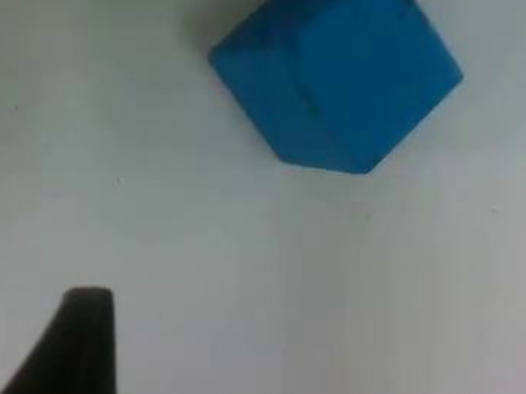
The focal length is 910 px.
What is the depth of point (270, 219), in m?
0.32
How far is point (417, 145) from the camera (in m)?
0.34
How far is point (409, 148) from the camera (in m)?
0.34
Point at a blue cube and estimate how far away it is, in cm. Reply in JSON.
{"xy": [338, 64], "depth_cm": 26.8}
